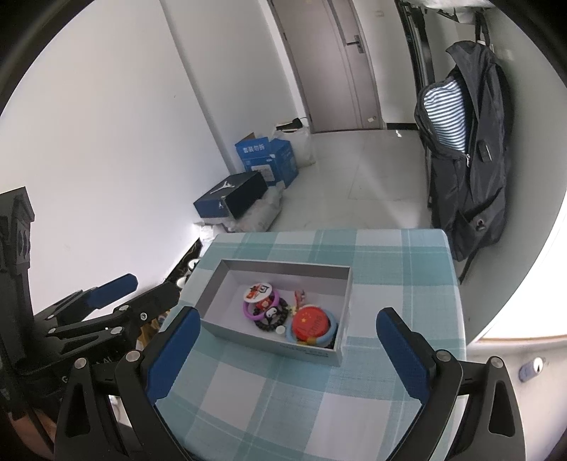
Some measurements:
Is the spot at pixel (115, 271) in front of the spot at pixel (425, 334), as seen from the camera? No
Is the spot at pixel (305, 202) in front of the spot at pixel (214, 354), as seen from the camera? No
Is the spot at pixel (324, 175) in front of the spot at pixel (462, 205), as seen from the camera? No
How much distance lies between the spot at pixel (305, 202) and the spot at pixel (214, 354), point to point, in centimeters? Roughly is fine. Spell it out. One hundred nine centimetres
